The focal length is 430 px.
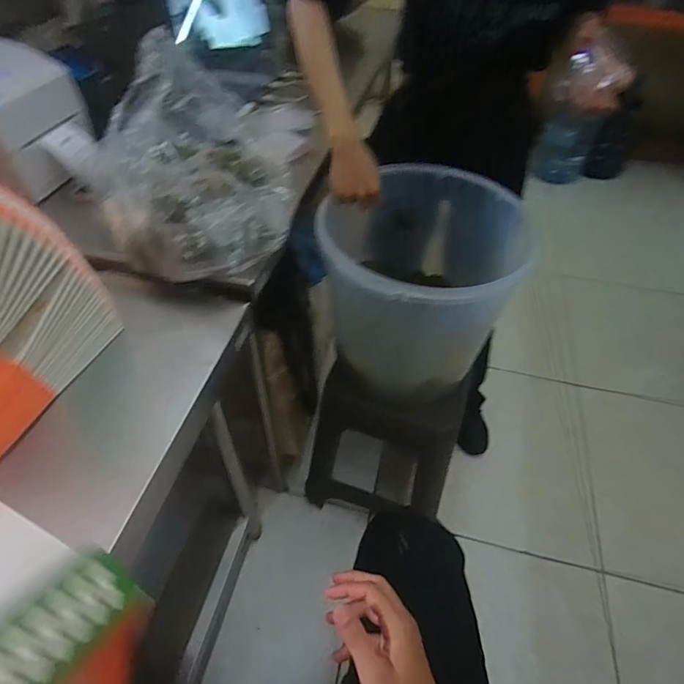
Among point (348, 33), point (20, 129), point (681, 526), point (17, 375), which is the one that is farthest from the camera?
point (348, 33)

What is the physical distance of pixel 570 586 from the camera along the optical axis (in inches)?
40.59

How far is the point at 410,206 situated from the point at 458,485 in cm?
87.4

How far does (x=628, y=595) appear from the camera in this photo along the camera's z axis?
3.665ft

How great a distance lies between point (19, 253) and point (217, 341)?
24.3 centimetres

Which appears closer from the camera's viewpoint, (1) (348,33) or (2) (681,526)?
(2) (681,526)

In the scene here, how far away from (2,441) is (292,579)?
84.9 centimetres

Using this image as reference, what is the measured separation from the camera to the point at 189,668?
0.800 m

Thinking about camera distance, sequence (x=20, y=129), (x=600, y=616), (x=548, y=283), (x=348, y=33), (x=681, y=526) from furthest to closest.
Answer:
(x=548, y=283) > (x=348, y=33) > (x=681, y=526) > (x=600, y=616) > (x=20, y=129)

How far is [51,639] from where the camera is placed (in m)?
0.165

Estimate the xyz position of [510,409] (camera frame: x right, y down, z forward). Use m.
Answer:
(0.505, 0.201, 1.297)

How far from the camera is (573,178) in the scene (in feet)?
7.985

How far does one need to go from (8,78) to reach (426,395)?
80.6cm

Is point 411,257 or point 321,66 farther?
point 411,257

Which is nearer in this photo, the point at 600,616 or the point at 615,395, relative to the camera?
the point at 600,616

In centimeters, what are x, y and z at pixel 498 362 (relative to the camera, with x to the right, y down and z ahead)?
(64.4, 8.6, 178.4)

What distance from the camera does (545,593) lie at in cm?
103.4

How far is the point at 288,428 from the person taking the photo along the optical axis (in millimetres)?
1022

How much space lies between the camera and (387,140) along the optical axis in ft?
2.854

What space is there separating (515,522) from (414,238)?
89.8 cm

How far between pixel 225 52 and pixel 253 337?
2.899ft

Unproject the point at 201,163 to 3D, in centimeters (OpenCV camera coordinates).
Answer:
(-19.3, -24.5, 59.6)

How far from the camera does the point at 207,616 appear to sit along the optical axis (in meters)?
0.873
